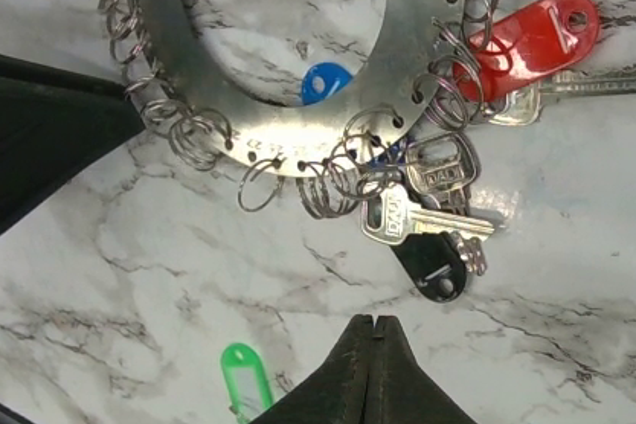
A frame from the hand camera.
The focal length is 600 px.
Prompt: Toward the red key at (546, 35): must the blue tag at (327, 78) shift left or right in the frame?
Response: right

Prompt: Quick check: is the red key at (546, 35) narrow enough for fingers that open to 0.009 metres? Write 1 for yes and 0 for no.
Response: 0

